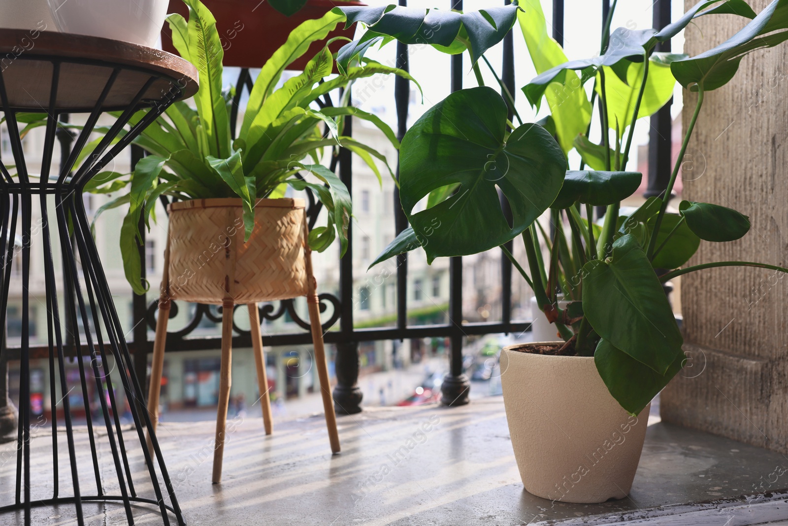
Ranking the beige ceramic pot at pixel <568, 427> and the railing baluster at pixel <347, 343> by distance from the camera, which comes out farther? Answer in JSON. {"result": "railing baluster"}
Camera distance of the woven wicker basket planter at pixel <235, 284> (feet)? Answer in JSON. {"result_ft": 4.3}
Pick the farther one: the bamboo plant stand leg at pixel <158, 350> or the hanging plant leaf at pixel <476, 173>. Answer in JSON. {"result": "bamboo plant stand leg"}
Distance of the railing baluster at pixel <347, 343> relative to the bamboo plant stand leg at pixel <158, 350> (feet)? Answer in JSON. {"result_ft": 1.6}
Could you estimate how far the decorative iron scrollwork at pixel <262, 308> is from the camera (feet)? Answer in JSON. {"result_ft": 5.6}
How far does the beige ceramic pot at pixel <568, 427> sit from the hanging plant leaf at pixel <476, 173> (feet)? Answer in JSON. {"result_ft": 1.3}
Please tell me the depth of the surface at <75, 48> as seen from the camera. I need it in feet. Answer in JSON. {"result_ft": 3.1}
